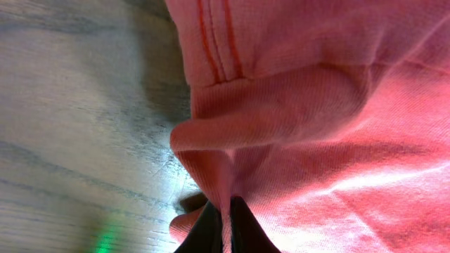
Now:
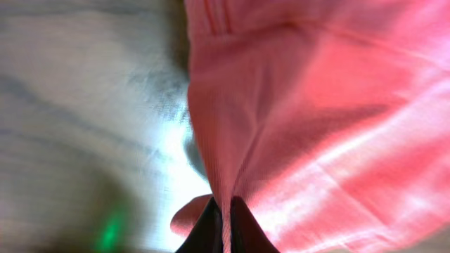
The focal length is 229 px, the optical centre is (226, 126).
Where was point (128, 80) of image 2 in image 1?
[97, 117]
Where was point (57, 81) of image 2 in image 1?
[5, 117]
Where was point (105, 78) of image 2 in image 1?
[66, 114]
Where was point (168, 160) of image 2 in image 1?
[155, 203]
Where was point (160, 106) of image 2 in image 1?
[141, 147]
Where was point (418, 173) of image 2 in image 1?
out of view
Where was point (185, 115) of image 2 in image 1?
[174, 157]
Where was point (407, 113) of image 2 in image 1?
out of view
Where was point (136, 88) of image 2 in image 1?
[109, 126]
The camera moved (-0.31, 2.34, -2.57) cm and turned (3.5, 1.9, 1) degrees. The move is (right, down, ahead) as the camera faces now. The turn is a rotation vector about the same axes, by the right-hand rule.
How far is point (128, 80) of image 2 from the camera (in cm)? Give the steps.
Same point in image 1: (97, 117)
Lens distortion: small
With the camera's turn undone = (97, 117) rotated by (-3.5, -1.9, -1) degrees = (87, 133)
Shift in y = 133 - 80 = 53 px
Pixels from centre = 133 - 126 = 7 px
Depth = (focal length * move down - pixels from centre * move ahead) / shift = (229 * 2.34 - 7 * (-2.57)) / 53 = (535.86 - (-17.99)) / 53 = 553.85 / 53 = 10.5 cm
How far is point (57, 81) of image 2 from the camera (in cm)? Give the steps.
Same point in image 1: (5, 117)
Lens distortion: small
With the camera's turn undone = (5, 117) rotated by (-3.5, -1.9, -1) degrees = (-10, 135)
Shift in x = -10 - 57 = -67 px
Pixels from centre = -10 - 226 = -236 px
Depth = (focal length * move right - pixels from centre * move ahead) / shift = (229 * (-0.31) - (-236) * (-2.57)) / (-67) = (-70.99 - 606.52) / (-67) = -677.51 / (-67) = 10.1 cm
